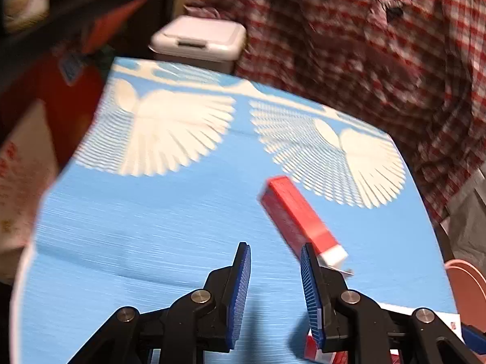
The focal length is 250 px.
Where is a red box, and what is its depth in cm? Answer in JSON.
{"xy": [300, 226], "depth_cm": 22.6}
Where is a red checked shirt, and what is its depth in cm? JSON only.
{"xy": [369, 24], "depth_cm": 49.4}
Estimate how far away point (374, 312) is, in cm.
6.8
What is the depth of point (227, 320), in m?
0.070
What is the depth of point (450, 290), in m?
0.252
